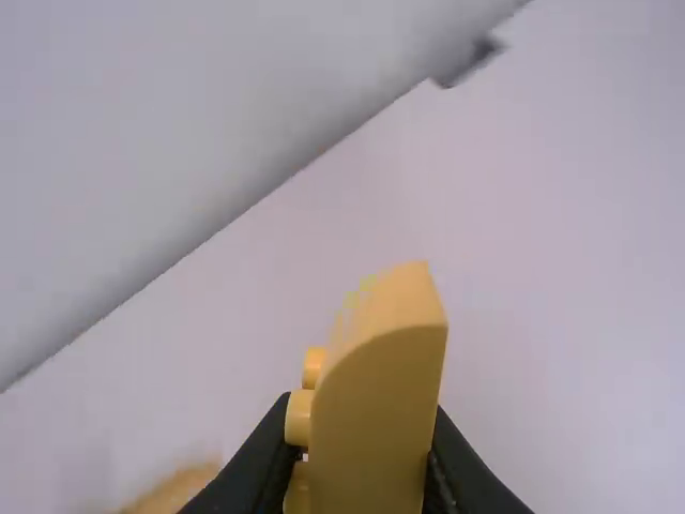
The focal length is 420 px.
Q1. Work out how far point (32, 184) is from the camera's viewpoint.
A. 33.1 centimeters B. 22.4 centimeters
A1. A

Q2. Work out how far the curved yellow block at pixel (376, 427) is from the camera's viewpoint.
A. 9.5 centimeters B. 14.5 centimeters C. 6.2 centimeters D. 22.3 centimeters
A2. C

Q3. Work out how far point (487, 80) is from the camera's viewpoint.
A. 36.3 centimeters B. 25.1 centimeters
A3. A

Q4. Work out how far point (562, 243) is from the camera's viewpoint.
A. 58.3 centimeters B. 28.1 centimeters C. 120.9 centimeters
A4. B

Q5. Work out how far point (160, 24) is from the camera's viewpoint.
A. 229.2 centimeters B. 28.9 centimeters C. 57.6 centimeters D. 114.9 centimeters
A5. B

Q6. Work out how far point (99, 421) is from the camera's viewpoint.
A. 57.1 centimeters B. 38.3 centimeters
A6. B

